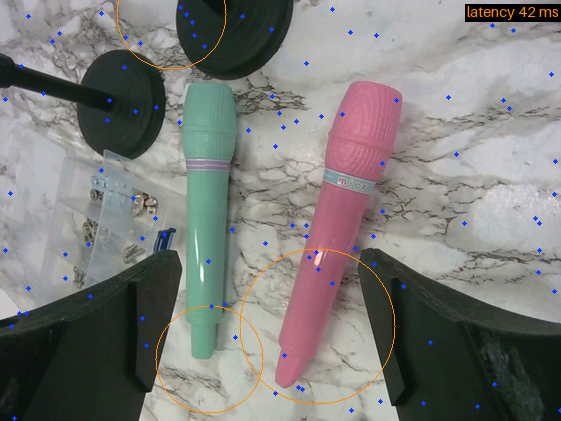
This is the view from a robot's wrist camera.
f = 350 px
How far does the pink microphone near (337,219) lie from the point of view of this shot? Approx. 0.233 metres
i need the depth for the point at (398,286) Approx. 0.099 metres
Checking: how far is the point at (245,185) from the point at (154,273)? Approx. 0.188 metres
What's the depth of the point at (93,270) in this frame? Approx. 0.338 metres
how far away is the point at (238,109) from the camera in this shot Approx. 0.302 metres
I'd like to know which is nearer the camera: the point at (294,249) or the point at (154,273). The point at (154,273)
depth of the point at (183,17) Approx. 0.306 metres
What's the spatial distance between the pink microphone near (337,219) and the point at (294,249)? Approx. 0.065 metres
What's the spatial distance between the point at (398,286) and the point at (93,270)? Approx. 0.327 metres
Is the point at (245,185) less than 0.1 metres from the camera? No
